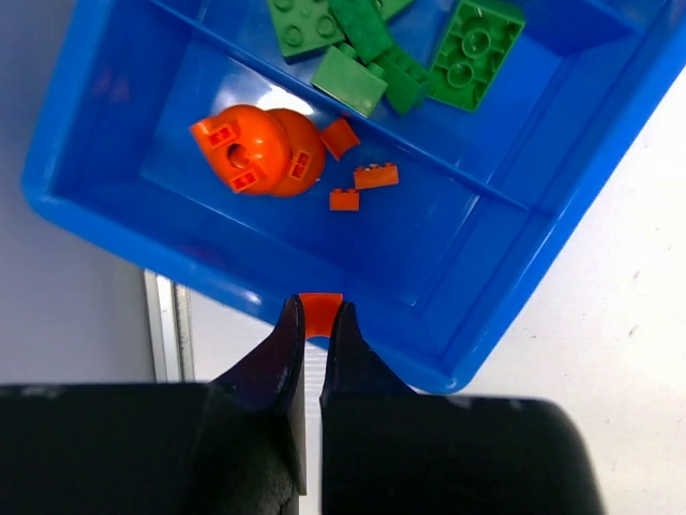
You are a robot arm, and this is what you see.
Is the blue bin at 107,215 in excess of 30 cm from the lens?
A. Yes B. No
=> B. No
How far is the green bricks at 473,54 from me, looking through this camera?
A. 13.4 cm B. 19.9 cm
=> B. 19.9 cm
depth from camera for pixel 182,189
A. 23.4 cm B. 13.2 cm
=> A. 23.4 cm
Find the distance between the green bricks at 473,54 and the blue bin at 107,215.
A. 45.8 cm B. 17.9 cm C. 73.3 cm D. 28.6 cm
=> B. 17.9 cm
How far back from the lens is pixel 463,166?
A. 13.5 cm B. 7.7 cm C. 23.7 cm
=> C. 23.7 cm
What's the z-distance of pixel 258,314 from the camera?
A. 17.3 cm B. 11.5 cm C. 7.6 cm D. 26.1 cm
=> A. 17.3 cm
